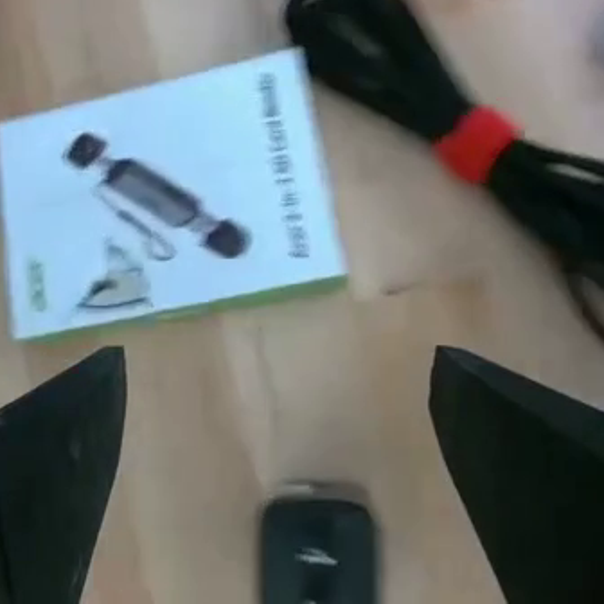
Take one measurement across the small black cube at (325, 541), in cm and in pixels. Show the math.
Physical size ~ 3.0 cm
Endpoints: (259, 541), (376, 541)
Size in pixels = 376 - 259 = 117 px
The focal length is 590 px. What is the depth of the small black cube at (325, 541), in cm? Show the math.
Distance from the camera = focal length * physical size / size in pixels = 590 * 3.0 / 117 = 15.1 cm
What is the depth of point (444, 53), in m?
0.209
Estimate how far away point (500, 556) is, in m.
0.085
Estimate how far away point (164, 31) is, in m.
0.234
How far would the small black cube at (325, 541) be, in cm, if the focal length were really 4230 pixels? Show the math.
Distance from the camera = focal length * physical size / size in pixels = 4230 * 3.0 / 117 = 108.5 cm
